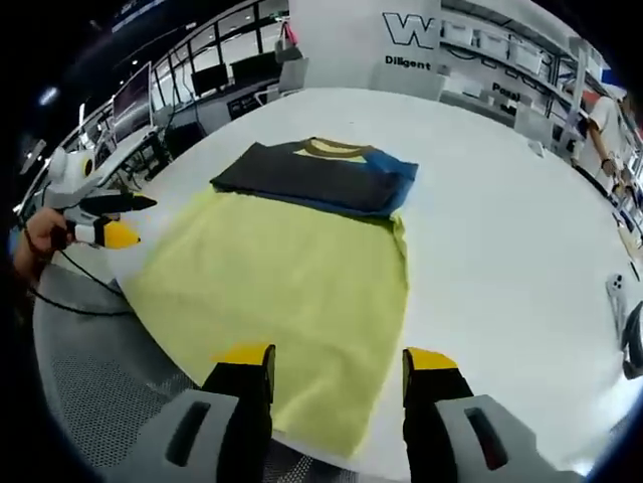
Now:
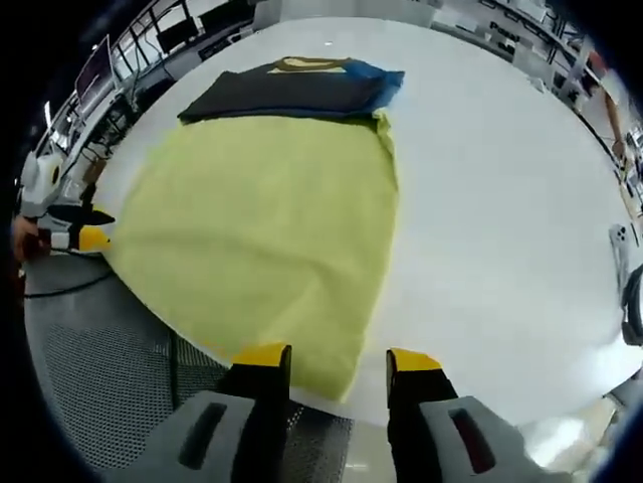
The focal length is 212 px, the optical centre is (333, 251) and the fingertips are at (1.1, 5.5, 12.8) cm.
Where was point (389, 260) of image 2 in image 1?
[398, 349]
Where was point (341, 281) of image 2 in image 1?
[354, 366]
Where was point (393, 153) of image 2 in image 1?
[406, 256]
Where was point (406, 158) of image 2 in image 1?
[417, 247]
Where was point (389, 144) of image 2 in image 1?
[403, 247]
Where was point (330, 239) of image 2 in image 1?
[347, 332]
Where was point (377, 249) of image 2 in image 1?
[387, 341]
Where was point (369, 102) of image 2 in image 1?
[387, 202]
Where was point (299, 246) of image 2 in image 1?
[320, 335]
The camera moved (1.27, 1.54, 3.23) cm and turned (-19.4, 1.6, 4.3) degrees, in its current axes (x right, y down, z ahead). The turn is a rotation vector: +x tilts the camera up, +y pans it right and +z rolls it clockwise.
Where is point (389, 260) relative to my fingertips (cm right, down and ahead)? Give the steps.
Match in image 1: (398, 349)
Lens distortion: too large to triangulate
Depth ≈ 14.4 cm
Right of the camera = (x − centre x) × depth ÷ focal length = (389 − 333) × 14.4 ÷ 212 = 3.8 cm
Down from the camera = (y − centre y) × depth ÷ focal length = (260 − 251) × 14.4 ÷ 212 = 0.6 cm
From the fingertips = (right, down, depth) − fingertips = (3.8, 0.6, 14.4) − (1.1, 5.5, 12.8) = (2.7, -4.9, 1.6) cm
Between the fingers? no
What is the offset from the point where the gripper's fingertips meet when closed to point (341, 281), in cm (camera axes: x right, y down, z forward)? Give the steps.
Match in image 1: (354, 366)
Lens distortion: too large to triangulate
Depth ≈ 14.1 cm
Right of the camera = (x − centre x) × depth ÷ focal length = (341 − 333) × 14.1 ÷ 212 = 0.5 cm
Down from the camera = (y − centre y) × depth ÷ focal length = (281 − 251) × 14.1 ÷ 212 = 2.0 cm
From the fingertips = (right, down, depth) − fingertips = (0.5, 2.0, 14.1) − (1.1, 5.5, 12.8) = (-0.6, -3.5, 1.3) cm
Between the fingers? no
